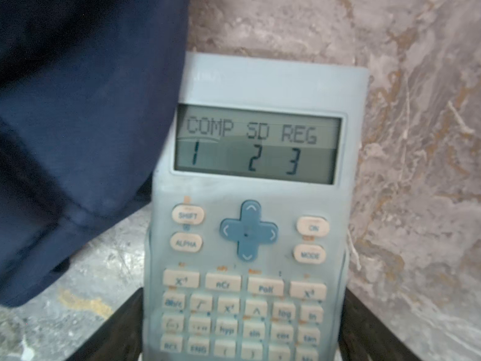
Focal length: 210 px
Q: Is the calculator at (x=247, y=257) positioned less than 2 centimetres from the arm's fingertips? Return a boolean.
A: false
